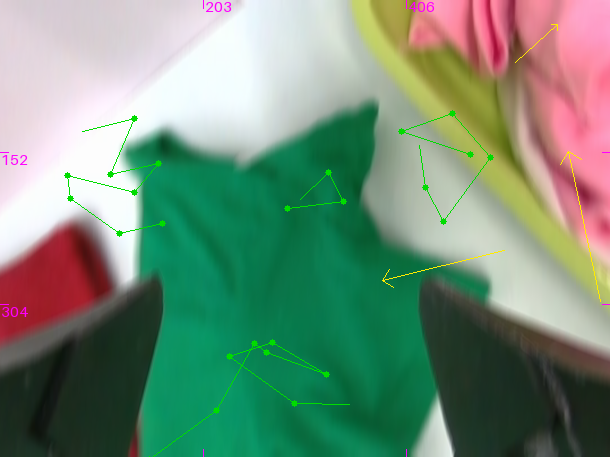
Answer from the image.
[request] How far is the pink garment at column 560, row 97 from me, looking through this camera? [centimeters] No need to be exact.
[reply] 19 cm
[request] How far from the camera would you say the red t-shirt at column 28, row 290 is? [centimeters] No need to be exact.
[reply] 35 cm
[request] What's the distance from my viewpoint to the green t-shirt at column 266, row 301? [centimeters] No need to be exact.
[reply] 29 cm
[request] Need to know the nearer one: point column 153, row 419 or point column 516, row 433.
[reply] point column 516, row 433
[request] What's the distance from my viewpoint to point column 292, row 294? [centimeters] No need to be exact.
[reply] 29 cm
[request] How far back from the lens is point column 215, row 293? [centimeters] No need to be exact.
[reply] 31 cm
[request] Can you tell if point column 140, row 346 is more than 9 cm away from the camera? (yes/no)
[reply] yes
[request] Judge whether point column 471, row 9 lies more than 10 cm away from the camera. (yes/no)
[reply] yes
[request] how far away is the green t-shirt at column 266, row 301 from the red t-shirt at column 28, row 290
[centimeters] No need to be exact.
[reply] 21 cm
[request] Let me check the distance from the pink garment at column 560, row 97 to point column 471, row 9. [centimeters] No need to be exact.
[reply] 7 cm
